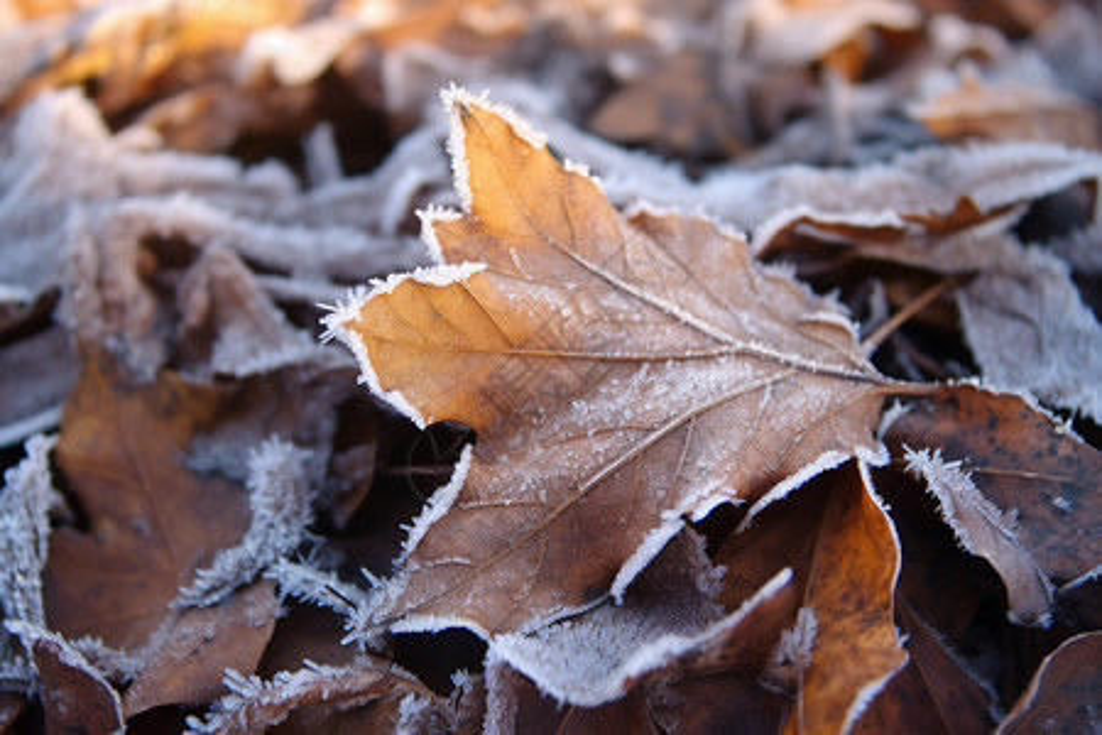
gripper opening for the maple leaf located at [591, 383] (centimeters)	9.1
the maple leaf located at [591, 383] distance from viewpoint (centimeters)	21.0
